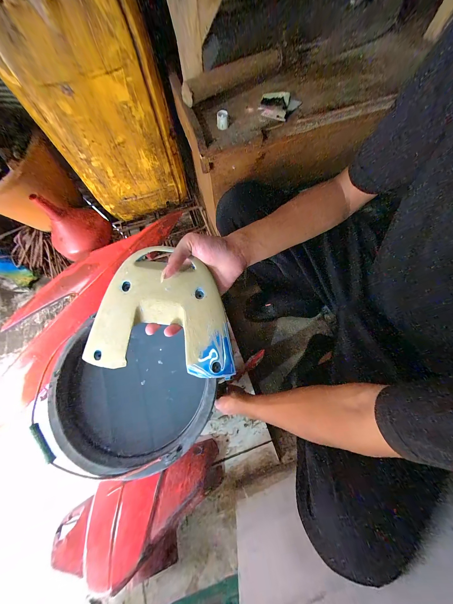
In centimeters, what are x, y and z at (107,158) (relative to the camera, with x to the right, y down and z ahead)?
(-23.1, -27.8, 39.0)

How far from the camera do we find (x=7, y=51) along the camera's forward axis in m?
0.25

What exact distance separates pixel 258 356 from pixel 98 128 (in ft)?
2.04

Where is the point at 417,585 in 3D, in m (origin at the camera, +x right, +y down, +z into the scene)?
(0.195, 0.290, 0.205)

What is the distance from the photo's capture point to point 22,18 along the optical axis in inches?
9.51

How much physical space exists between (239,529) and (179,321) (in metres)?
0.42

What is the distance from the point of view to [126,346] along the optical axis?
0.890ft

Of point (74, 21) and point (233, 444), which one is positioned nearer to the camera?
point (74, 21)

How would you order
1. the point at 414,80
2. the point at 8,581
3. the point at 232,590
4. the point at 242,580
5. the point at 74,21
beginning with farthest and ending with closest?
the point at 8,581
the point at 232,590
the point at 414,80
the point at 242,580
the point at 74,21

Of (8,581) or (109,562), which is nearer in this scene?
(109,562)

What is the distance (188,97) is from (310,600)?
2.228 ft

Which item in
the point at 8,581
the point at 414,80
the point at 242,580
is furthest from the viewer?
the point at 8,581

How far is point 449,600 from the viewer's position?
19.0cm

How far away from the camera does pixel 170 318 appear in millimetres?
277

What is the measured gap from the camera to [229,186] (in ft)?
1.28

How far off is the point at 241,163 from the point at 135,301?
29.4 cm

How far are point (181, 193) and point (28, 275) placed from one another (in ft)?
1.99

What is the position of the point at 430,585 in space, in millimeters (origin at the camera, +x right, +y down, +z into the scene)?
(205, 285, 202)

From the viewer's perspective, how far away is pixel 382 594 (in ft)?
0.69

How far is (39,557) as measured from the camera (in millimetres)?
528

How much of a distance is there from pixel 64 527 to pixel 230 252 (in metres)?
0.75

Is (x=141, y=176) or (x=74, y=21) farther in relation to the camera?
(x=141, y=176)

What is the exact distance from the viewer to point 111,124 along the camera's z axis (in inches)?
13.61
